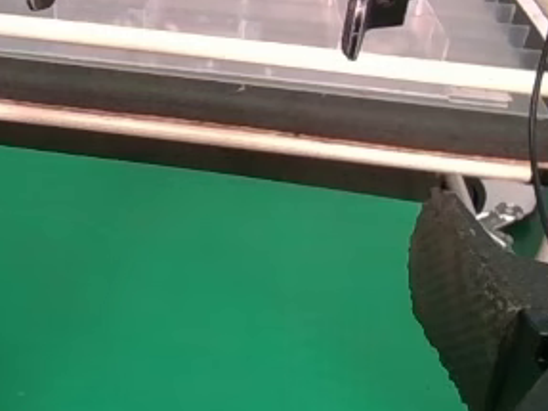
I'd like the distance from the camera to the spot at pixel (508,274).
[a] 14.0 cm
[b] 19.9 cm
a
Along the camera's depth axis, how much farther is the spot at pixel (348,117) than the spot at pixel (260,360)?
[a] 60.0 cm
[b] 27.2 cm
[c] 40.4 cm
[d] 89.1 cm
c
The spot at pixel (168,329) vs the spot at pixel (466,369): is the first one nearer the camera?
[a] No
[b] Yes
a
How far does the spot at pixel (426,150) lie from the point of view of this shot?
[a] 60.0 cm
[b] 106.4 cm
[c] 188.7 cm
b
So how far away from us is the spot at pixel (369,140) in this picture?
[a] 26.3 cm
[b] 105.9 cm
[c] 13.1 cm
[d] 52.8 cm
b
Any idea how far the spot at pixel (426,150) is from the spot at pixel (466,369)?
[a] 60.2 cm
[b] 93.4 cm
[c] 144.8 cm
b
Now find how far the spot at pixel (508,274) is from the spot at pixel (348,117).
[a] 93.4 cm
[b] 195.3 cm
a
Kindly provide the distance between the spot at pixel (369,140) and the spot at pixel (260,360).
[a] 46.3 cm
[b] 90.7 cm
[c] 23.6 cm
a
